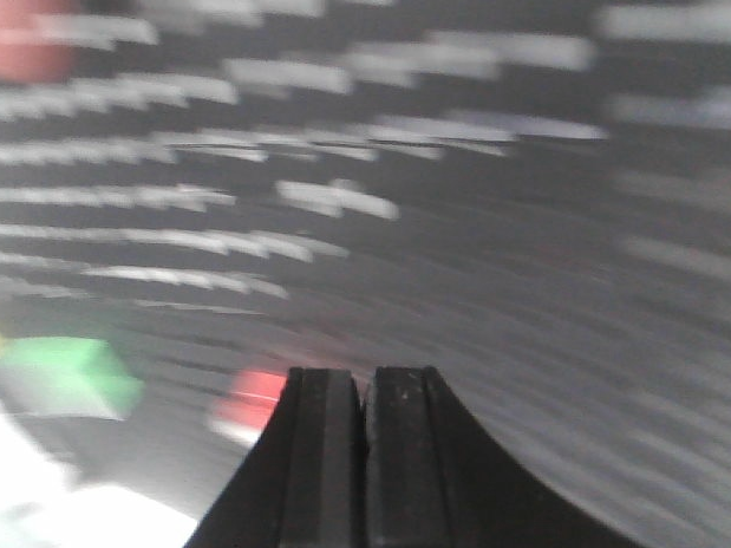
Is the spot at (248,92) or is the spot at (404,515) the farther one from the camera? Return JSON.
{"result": "spot at (248,92)"}

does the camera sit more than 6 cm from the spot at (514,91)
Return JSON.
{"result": true}

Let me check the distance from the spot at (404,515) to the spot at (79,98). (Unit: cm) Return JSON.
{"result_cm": 16.0}

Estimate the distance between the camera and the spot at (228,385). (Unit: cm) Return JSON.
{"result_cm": 25.1}

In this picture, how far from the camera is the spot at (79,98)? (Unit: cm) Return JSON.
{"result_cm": 17.6}

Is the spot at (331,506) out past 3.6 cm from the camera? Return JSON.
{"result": true}

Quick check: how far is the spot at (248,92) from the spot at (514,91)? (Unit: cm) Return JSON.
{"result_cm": 6.7}

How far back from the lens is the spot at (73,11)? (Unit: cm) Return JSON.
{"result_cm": 13.6}

